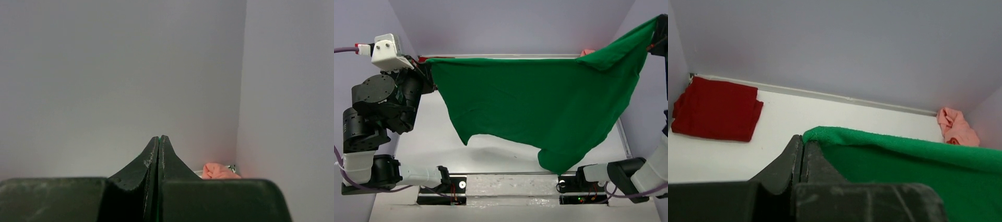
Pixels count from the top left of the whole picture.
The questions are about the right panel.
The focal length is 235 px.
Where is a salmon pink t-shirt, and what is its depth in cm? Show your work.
Location: (956, 125)
Edge pixels: (942, 132), (969, 124)
Apparent size = sqrt((969 - 942)**2 + (132 - 124)**2) = 28 px
True size ~ 11.0 cm
Depth = focal length * true size / apparent size = 235 * 11.0 / 28 = 92.3 cm
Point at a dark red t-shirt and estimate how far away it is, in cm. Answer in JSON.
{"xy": [717, 108], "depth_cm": 74.7}
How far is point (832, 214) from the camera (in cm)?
3.1
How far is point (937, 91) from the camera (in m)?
0.933
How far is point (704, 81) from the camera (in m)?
0.814
